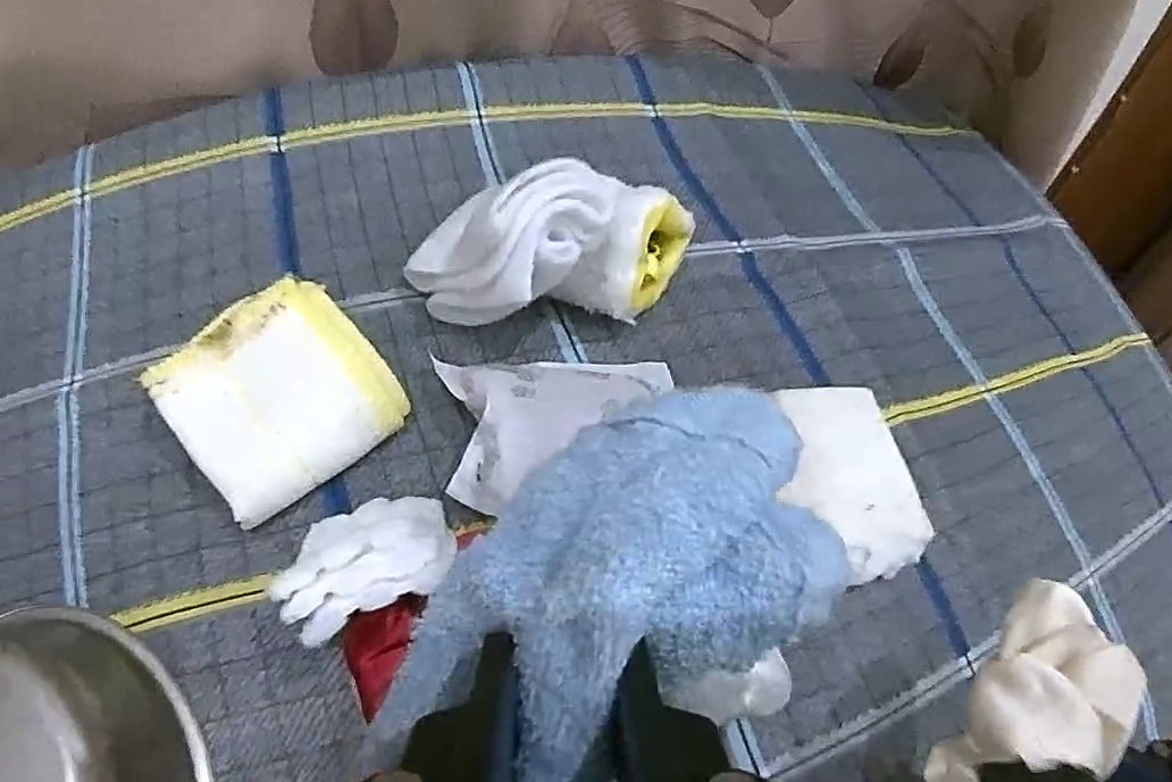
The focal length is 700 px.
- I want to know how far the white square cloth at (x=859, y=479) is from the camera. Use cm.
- approximately 23.7 centimeters
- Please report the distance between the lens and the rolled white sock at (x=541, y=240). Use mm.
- approximately 220 millimeters
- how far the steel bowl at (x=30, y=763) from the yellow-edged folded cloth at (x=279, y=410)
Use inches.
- approximately 5.5 inches
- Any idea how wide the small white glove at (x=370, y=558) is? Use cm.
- approximately 2.7 centimeters
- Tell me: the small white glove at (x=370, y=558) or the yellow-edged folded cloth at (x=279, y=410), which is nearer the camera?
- the small white glove
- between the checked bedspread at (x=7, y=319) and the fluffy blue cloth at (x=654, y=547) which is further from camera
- the checked bedspread
